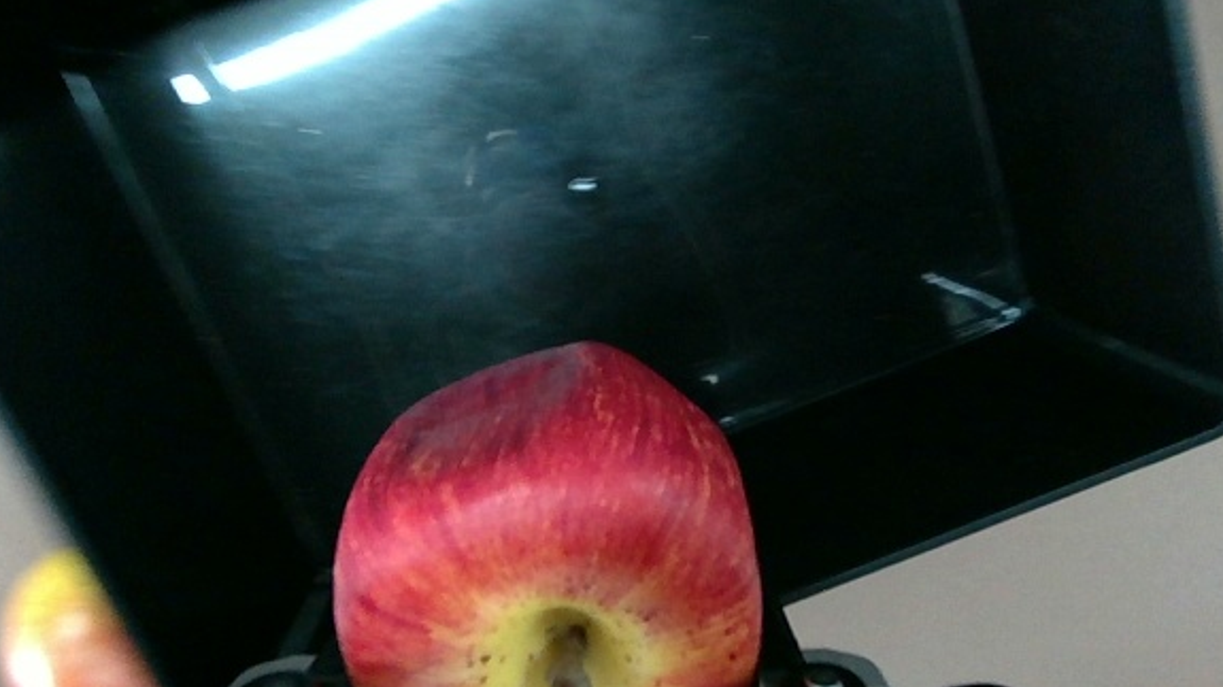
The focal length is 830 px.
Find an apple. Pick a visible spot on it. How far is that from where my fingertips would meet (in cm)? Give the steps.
Where the fingertips would meet: pixel (573, 605), depth ≈ 16.4 cm
Apple: pixel (549, 577), depth ≈ 11.0 cm
Ahead = object depth - fingertip depth = 11.0 - 16.4 = -5.4 cm
Right of the fingertips ≈ 0.0 cm
Down from the fingertips ≈ -2.5 cm
Total distance = √(ahead² + right² + down²) = √((-5.4)² + 0.0² + (-2.5)²) = 6.0 cm
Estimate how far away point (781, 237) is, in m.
0.316
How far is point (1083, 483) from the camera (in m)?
0.236
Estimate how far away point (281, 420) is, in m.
0.311
